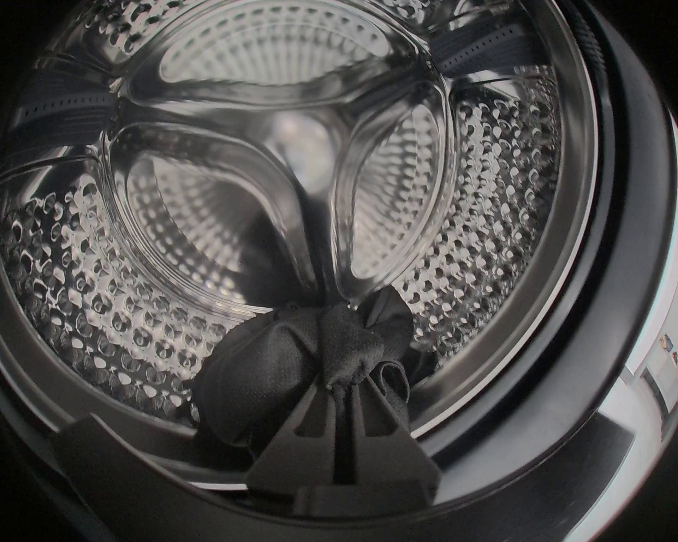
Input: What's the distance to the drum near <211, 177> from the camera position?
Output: It's roughly 6.4 inches from the lens.
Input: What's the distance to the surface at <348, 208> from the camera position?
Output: It's roughly 8.7 inches from the lens.
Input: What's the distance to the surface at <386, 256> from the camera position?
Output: It's roughly 11.8 inches from the lens.
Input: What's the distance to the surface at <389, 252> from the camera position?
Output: It's roughly 11.8 inches from the lens.
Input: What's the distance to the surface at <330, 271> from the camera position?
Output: It's roughly 10.3 inches from the lens.
